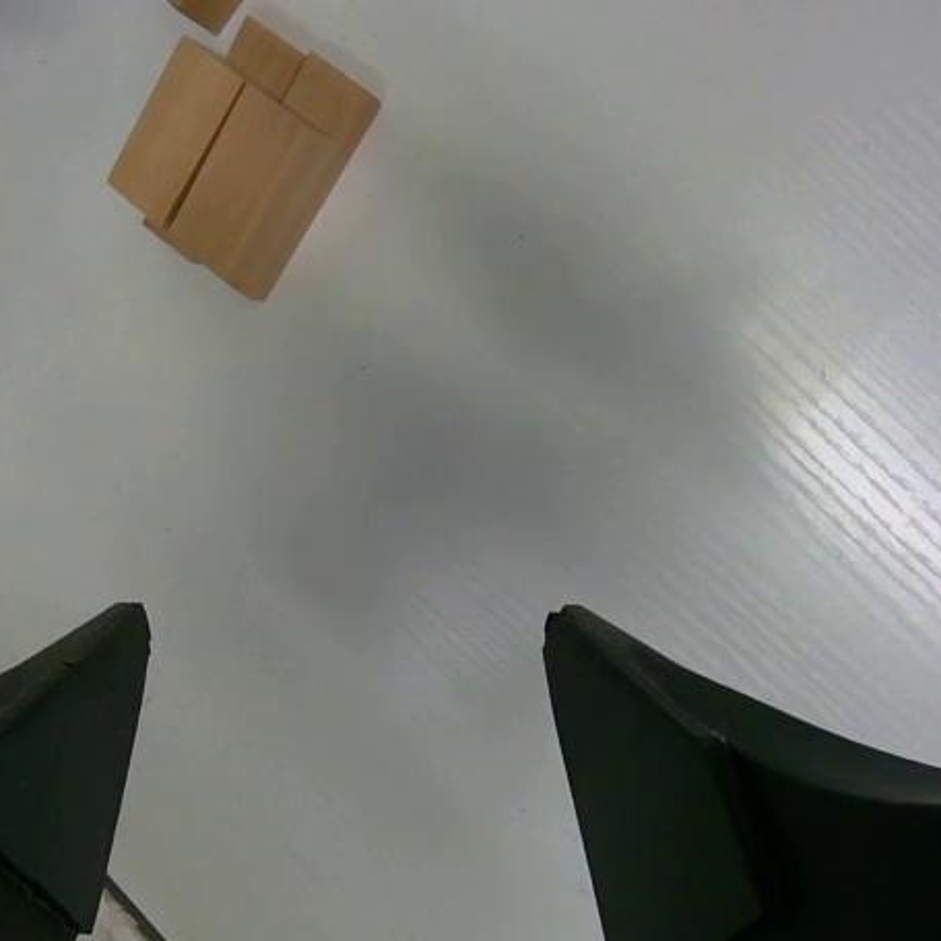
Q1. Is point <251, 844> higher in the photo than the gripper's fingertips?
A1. no

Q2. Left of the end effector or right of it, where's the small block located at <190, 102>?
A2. left

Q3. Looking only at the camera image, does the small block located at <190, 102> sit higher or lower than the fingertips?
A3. higher

